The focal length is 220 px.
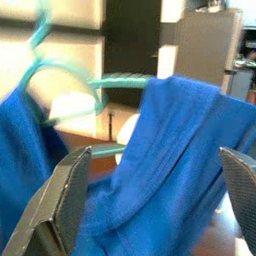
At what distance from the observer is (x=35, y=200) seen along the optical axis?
0.075m

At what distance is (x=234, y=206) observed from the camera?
93 millimetres

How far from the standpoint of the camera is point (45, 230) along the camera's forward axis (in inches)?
2.69

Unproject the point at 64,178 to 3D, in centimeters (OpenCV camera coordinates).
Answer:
(-2.4, 1.9, 8.1)

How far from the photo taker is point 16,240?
6.6 cm

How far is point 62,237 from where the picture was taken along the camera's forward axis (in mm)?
73

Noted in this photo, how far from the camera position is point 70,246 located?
80mm

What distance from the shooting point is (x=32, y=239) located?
2.59 inches

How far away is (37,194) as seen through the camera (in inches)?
3.03

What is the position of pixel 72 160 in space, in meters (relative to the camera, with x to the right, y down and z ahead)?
(-0.023, 0.014, 0.092)

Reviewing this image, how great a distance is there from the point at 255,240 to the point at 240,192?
18 mm

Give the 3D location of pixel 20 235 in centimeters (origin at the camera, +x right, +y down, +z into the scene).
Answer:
(-3.2, 3.3, 6.6)

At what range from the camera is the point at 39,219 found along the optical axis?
0.068 metres
